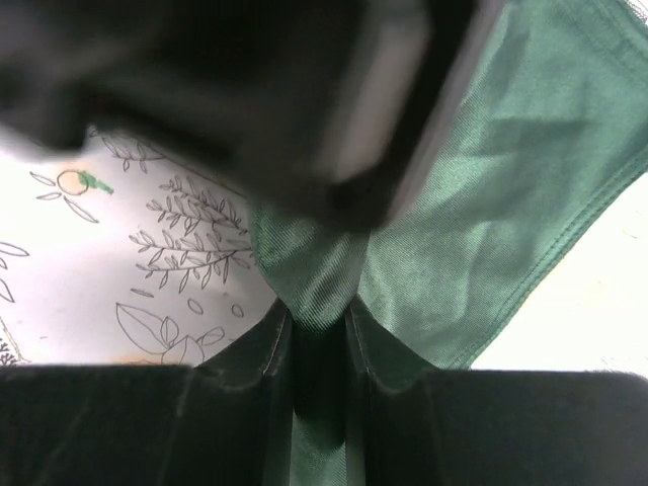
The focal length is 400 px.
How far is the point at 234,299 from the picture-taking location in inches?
5.87

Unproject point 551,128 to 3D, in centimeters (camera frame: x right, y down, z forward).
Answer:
(8.7, -4.6, 15.2)

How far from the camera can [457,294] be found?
6.61 inches

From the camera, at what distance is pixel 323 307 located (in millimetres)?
114

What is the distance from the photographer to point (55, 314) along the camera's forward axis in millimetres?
136

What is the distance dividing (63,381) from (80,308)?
121 millimetres

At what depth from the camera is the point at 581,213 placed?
6.54 inches

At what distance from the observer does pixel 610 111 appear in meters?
0.153

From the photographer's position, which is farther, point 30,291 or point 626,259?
point 626,259

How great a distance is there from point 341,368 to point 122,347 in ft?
0.279

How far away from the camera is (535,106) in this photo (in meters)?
0.148

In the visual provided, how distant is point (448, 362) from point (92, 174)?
0.159 meters

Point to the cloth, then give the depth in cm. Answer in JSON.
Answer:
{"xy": [506, 182], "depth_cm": 15.5}

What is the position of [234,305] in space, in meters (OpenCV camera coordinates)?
(-0.034, 0.022, 0.150)

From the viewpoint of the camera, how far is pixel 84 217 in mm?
127

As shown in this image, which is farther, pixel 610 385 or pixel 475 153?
pixel 475 153

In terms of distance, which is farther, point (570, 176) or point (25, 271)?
point (570, 176)

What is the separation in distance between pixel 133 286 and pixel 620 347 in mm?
237
